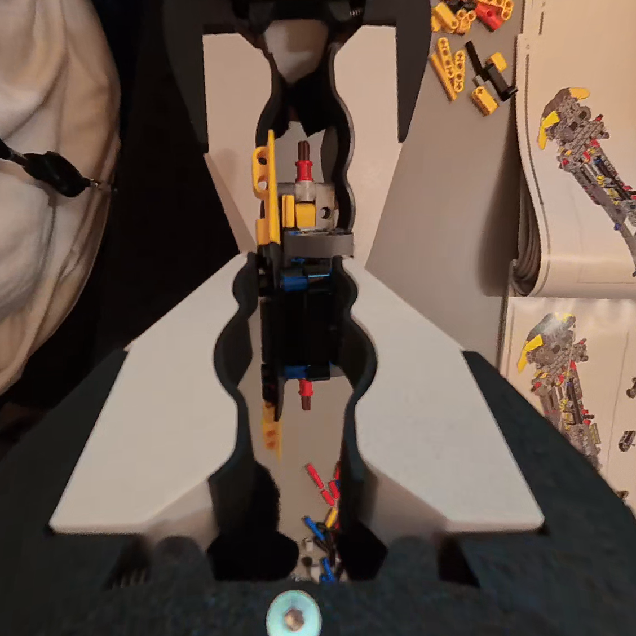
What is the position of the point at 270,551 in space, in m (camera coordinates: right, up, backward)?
(-0.042, -0.205, -0.405)

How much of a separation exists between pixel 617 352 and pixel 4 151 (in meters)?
0.497

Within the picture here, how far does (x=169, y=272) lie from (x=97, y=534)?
303 mm

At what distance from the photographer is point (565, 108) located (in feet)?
1.243

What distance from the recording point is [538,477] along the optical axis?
7.1 centimetres

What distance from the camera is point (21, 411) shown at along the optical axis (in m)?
0.473

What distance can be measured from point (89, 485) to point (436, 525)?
51 mm

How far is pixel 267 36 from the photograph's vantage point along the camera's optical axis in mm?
179

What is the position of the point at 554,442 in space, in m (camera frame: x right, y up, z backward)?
(0.039, -0.020, -0.077)

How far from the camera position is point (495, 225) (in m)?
0.391

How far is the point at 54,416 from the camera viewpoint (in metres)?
0.078

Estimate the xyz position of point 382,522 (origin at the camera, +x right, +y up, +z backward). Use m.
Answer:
(0.010, -0.032, -0.072)

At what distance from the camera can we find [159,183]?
0.336m

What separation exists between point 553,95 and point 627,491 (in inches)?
14.19

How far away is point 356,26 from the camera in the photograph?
171 millimetres

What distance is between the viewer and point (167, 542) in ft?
0.198
